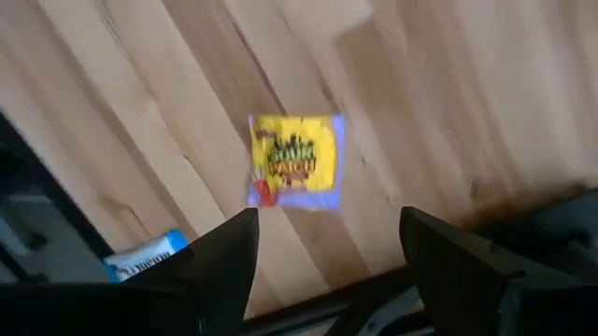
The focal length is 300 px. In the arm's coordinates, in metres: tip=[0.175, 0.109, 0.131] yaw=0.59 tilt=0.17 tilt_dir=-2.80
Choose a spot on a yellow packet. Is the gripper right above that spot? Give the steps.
Yellow packet: pixel (294, 161)
Going straight down, the gripper lands at: (348, 137)
Error right in the picture: about -0.042 m
Error up in the picture: about -0.019 m
Picture right, in the arm's axes = (cos(yaw), sin(yaw)) = (cos(0.59), sin(0.59)) = (0.831, 0.556)
Picture up, in the arm's axes = (-sin(yaw), cos(yaw)) = (-0.556, 0.831)
Move = error right * picture right + error up * picture up = -0.042 * (0.831, 0.556) + (-0.019) * (-0.556, 0.831) = (-0.024, -0.039) m
Target = tip + move = (0.175, 0.109) + (-0.024, -0.039) = (0.151, 0.070) m
Length of the move = sqrt((-0.024)^2 + (-0.039)^2) = 0.046 m
Lined up (within 0.02 m)? 0.046 >= 0.02, so no
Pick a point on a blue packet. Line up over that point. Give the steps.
Blue packet: pixel (145, 254)
Going straight down, the gripper lands at: (348, 137)
Error right in the picture: about -0.187 m
Error up in the picture: about -0.120 m
Picture right, in the arm's axes = (cos(yaw), sin(yaw)) = (cos(0.59), sin(0.59)) = (0.831, 0.556)
Picture up, in the arm's axes = (-sin(yaw), cos(yaw)) = (-0.556, 0.831)
Move = error right * picture right + error up * picture up = -0.187 * (0.831, 0.556) + (-0.120) * (-0.556, 0.831) = (-0.089, -0.204) m
Target = tip + move = (0.175, 0.109) + (-0.089, -0.204) = (0.086, -0.095) m
Length of the move = sqrt((-0.089)^2 + (-0.204)^2) = 0.223 m
Lined up already (within 0.02 m)? 0.223 >= 0.02, so no
